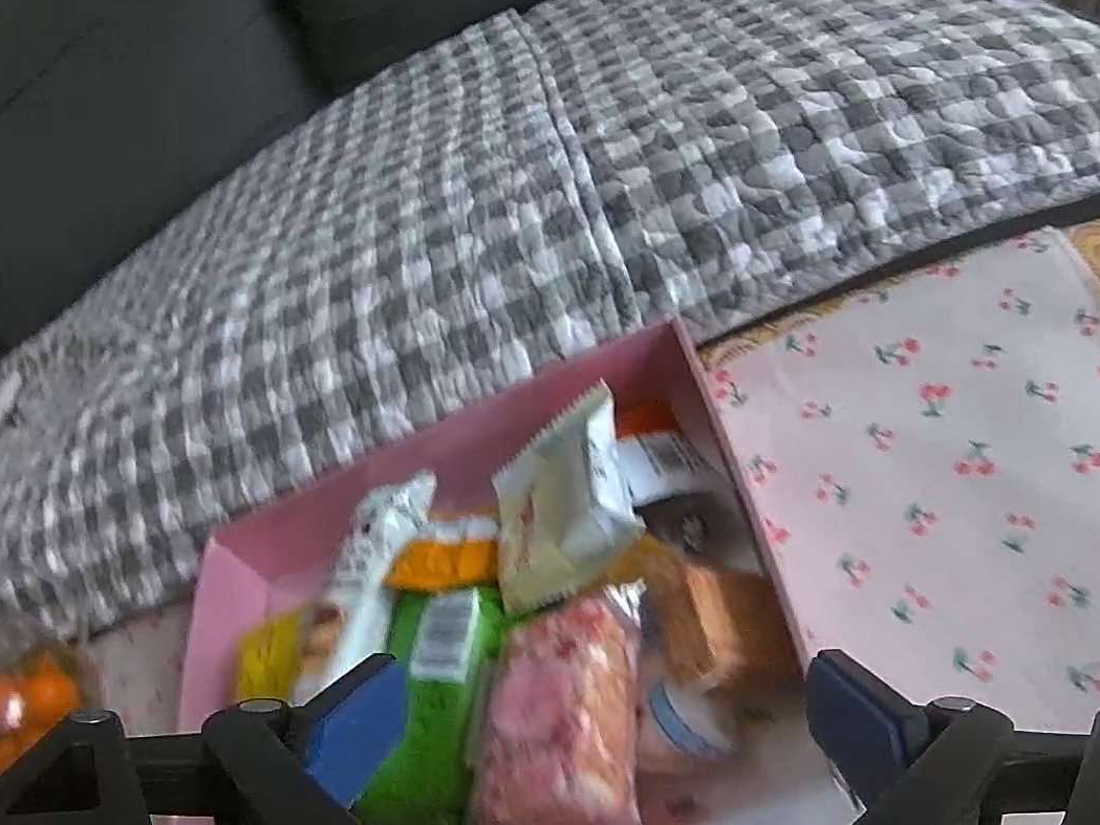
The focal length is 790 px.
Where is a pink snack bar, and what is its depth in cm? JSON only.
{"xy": [557, 761], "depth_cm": 19.1}
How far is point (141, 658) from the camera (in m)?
0.397
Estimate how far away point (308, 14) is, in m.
0.654
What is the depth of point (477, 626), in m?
0.255
